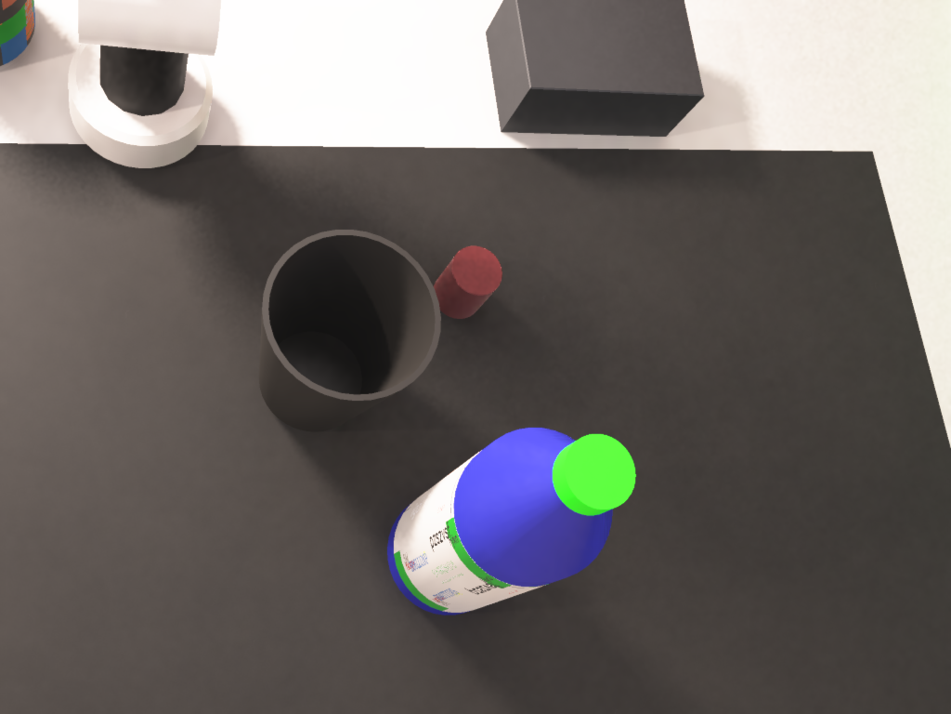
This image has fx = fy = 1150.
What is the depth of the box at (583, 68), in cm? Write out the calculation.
Real size ≈ 13.1 cm
Opposite edges: (491, 68), (697, 68)
Size in the image = 697 - 491 = 206 px
Distance from the camera = focal length × real size / size in the image = 1150 × 13.1 / 206 = 73.1 cm
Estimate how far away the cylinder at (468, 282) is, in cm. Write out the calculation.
Real size ≈ 2.9 cm
Opposite edges: (447, 265), (486, 298)
Size in the image = √((486 - 447)² + (298 - 265)²) = 51 px
Distance from the camera = focal length × real size / size in the image = 1150 × 2.9 / 51 = 65.4 cm
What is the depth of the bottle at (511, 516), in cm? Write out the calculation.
Real size ≈ 6.5 cm
Opposite edges: (486, 446), (537, 588)
Size in the image = √((537 - 486)² + (588 - 446)²) = 151 px
Distance from the camera = focal length × real size / size in the image = 1150 × 6.5 / 151 = 49.5 cm
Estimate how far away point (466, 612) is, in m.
0.637
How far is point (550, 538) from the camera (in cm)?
47.7
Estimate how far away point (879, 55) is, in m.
0.862
